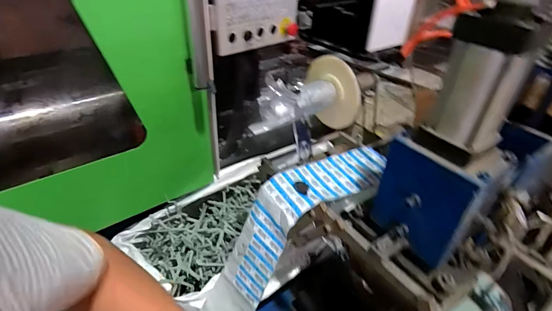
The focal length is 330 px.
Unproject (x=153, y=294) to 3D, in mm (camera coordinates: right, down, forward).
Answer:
(-147, 166, 391)

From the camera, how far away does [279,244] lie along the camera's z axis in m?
0.59

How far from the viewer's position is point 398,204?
18.61 inches

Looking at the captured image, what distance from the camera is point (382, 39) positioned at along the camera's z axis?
1772 millimetres

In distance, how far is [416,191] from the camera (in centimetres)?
45.0

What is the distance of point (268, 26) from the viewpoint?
3.103ft

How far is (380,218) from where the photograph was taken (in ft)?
1.67

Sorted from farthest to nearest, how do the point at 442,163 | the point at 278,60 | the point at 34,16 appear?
the point at 278,60 → the point at 34,16 → the point at 442,163

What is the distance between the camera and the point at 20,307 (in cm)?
23.1

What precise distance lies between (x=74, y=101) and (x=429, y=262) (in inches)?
39.85

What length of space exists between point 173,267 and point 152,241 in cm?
13.4

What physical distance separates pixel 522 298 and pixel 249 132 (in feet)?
3.26

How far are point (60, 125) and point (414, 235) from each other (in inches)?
40.19

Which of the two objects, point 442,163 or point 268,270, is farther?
point 268,270

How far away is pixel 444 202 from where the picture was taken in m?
0.42

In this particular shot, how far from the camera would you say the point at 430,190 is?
43.4 centimetres

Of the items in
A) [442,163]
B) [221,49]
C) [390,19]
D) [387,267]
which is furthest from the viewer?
[390,19]

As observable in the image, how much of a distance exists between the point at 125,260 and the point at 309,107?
36.7cm

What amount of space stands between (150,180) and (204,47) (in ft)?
1.77

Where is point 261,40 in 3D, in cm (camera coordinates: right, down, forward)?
(-4.3, -33.4, 94.7)

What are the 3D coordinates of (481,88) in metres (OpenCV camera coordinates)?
(0.229, -0.075, 0.364)

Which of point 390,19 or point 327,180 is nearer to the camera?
point 327,180

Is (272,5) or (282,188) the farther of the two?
(272,5)
